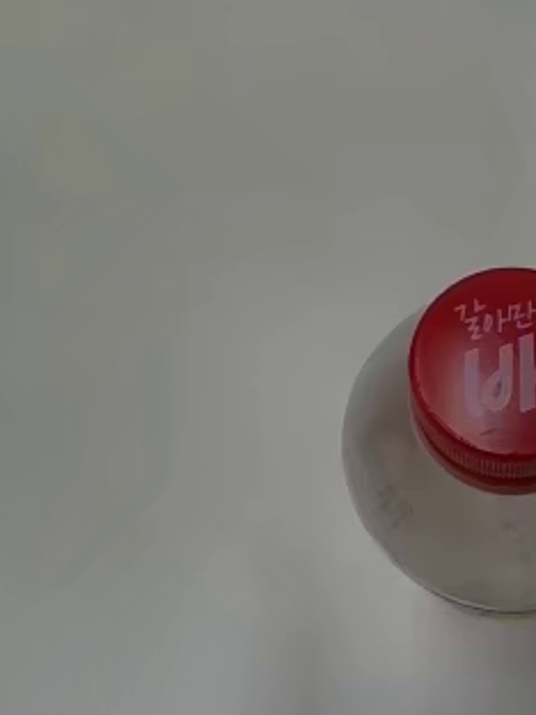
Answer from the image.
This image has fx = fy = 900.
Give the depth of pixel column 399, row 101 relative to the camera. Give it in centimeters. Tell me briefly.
I'd estimate 37.7 cm.
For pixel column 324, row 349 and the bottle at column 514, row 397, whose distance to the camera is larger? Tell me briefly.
Pixel column 324, row 349 sits farther back.
